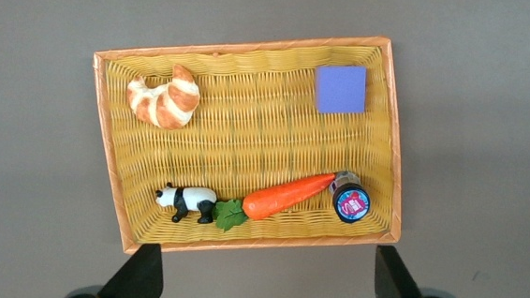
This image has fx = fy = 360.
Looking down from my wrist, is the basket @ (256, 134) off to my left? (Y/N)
Y
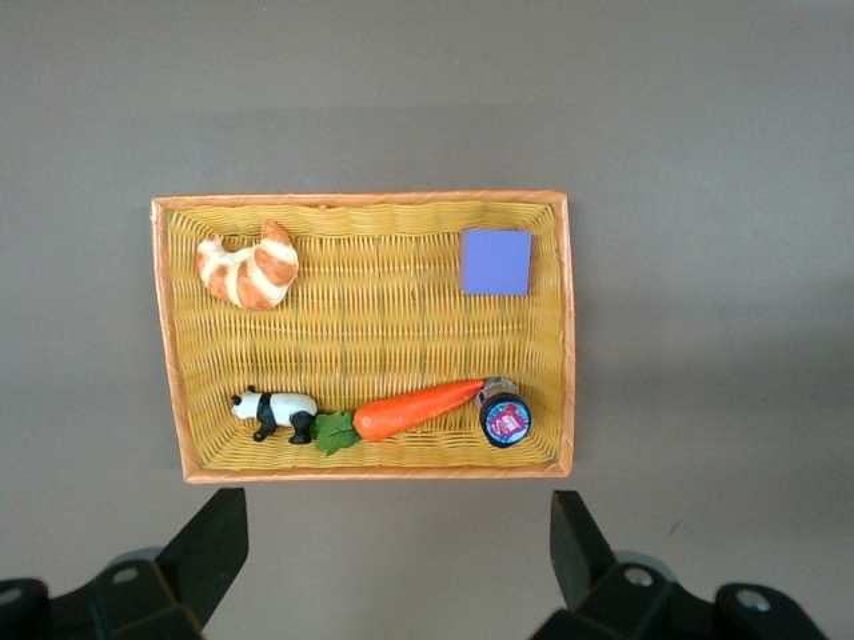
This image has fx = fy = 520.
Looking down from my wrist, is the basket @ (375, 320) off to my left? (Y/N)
Y
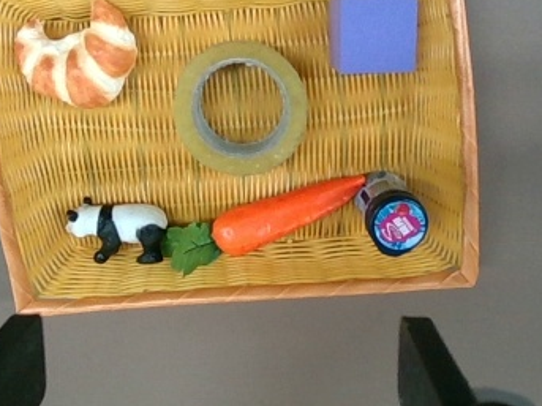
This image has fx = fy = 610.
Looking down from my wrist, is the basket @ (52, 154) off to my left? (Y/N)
Y
